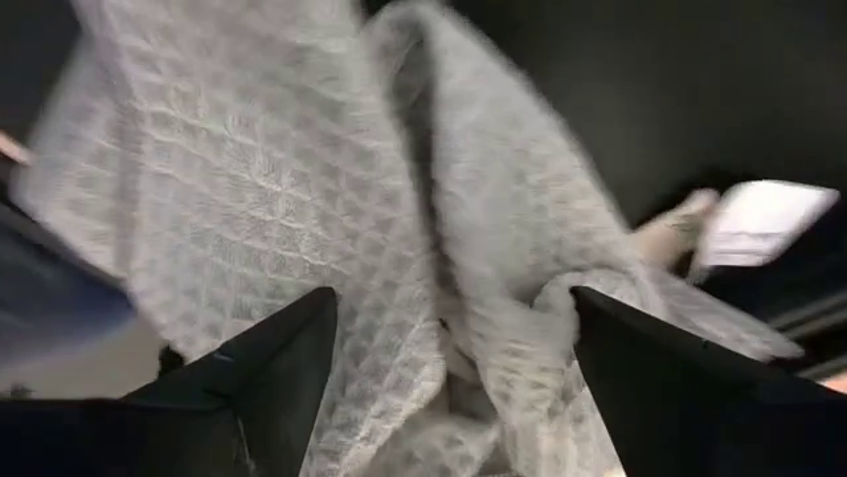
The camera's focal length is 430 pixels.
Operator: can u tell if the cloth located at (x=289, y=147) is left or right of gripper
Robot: left
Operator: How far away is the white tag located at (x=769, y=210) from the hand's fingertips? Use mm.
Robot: 113
